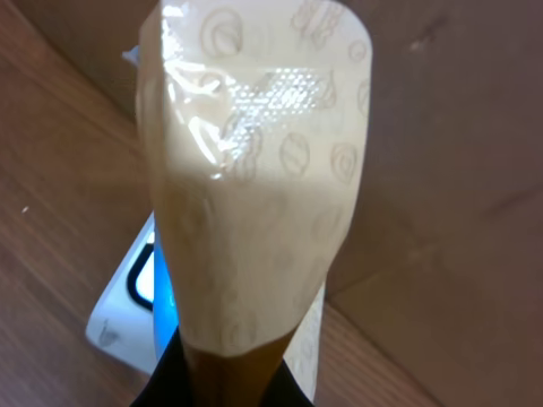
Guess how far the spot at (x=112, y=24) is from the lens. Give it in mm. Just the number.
342
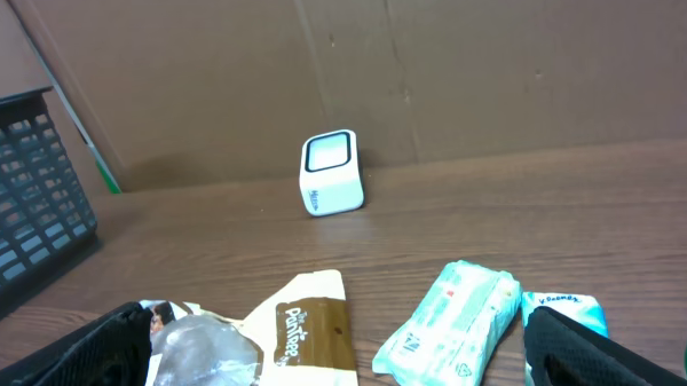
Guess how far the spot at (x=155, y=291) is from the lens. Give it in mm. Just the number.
492
